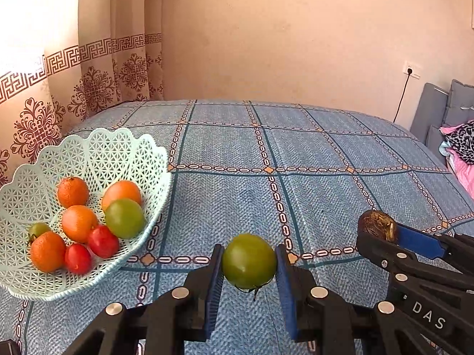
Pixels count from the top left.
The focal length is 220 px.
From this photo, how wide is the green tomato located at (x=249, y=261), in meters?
I'd estimate 0.029 m.

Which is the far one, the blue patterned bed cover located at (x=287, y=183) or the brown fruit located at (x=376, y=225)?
The blue patterned bed cover lies farther out.

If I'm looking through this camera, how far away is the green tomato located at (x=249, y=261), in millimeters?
Maybe 105 mm.

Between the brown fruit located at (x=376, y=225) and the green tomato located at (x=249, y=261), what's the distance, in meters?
roughly 0.112 m

